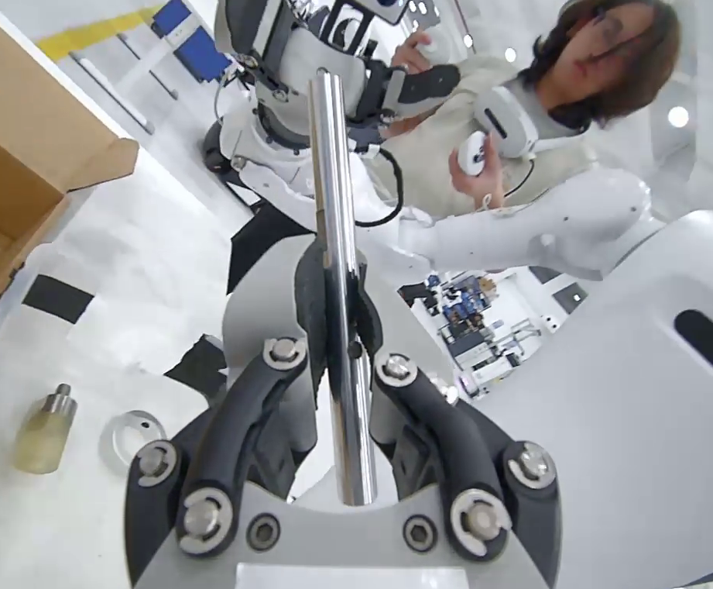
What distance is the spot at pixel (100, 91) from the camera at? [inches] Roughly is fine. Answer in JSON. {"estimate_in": 60}
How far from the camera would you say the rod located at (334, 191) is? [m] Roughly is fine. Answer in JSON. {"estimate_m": 0.12}
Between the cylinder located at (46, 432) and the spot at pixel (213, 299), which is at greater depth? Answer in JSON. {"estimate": "spot at pixel (213, 299)"}
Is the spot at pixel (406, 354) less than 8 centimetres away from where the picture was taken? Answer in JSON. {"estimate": false}
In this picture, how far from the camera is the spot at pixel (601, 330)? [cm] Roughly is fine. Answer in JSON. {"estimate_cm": 35}
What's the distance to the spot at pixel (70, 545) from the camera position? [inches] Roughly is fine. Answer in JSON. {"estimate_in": 9}
